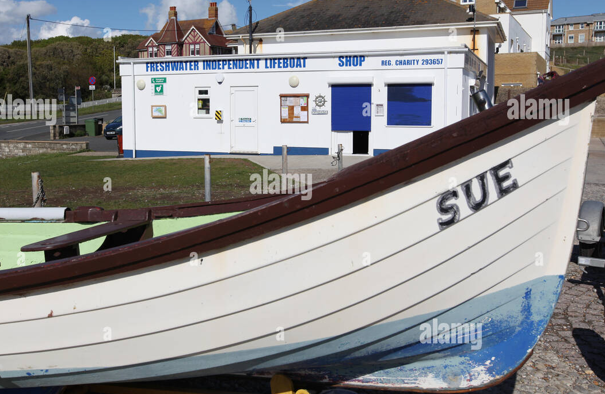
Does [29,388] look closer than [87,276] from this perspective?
No

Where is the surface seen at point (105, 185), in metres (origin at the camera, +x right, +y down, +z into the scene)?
(-5.08, -0.30, 14.86)

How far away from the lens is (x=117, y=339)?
341cm

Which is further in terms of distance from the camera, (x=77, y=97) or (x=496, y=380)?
(x=77, y=97)

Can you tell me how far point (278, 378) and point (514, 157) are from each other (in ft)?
6.55

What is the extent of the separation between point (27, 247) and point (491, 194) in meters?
2.90

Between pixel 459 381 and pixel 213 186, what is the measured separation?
11754 millimetres

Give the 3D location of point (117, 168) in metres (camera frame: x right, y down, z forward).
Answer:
(-6.12, -0.93, 19.16)

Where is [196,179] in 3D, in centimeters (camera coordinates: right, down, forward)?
(-302, -50, 1645)

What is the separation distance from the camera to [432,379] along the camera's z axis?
12.4 feet

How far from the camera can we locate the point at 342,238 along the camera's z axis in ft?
10.8

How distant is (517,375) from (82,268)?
11.7 feet

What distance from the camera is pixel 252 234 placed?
3.20 meters

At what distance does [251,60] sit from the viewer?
22365mm

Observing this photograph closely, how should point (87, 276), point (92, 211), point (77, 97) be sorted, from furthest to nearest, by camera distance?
point (77, 97), point (92, 211), point (87, 276)

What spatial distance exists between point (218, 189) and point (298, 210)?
1130 centimetres

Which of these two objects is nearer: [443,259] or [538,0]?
[443,259]

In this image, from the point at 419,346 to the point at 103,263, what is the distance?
6.55 feet

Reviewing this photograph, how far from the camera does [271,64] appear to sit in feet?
72.6

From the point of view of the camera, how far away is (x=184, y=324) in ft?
11.1

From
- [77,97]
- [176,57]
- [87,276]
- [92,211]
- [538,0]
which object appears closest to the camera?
[87,276]

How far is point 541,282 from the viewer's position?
3.78 metres

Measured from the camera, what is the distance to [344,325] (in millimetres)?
3520
